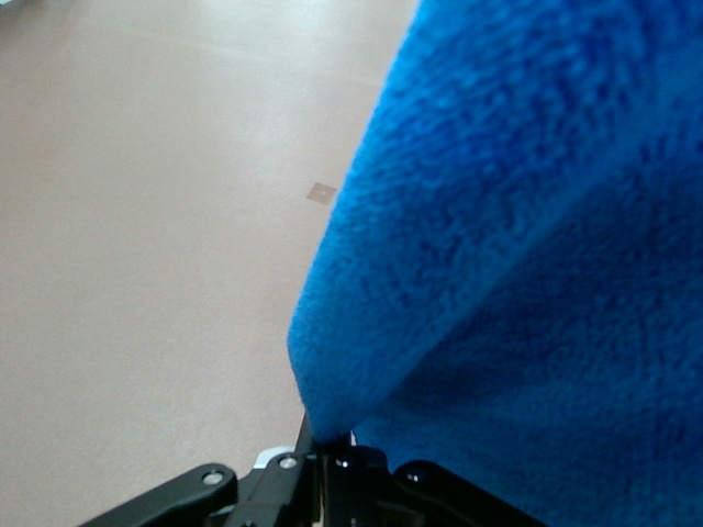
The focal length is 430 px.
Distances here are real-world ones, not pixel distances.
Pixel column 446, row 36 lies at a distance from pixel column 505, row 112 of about 1.7 centimetres.
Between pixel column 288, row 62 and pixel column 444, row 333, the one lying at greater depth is pixel column 288, row 62.
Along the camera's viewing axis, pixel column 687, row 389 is 10.7 centimetres out.
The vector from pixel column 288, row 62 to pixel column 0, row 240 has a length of 46.1 centimetres.
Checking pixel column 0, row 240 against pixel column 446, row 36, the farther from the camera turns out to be pixel column 0, row 240.
